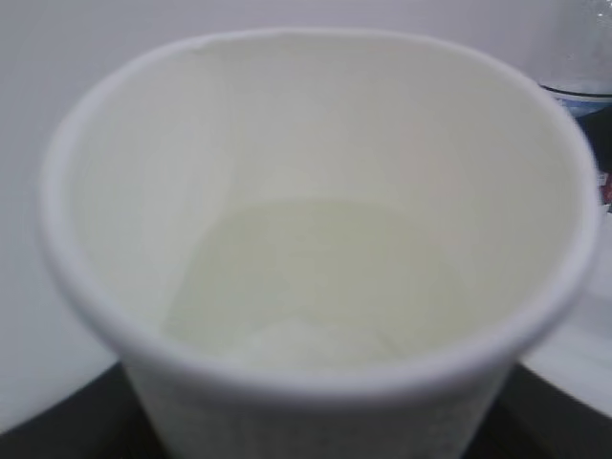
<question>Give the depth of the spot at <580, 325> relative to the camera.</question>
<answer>about 40.7 centimetres</answer>
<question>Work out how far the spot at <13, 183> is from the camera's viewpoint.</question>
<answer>about 32.9 centimetres</answer>
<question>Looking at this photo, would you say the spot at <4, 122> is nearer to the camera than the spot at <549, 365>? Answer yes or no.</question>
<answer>yes</answer>
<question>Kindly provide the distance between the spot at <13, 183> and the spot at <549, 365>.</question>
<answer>about 41.6 centimetres</answer>
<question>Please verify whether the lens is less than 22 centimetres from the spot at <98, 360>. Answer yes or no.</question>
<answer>no</answer>
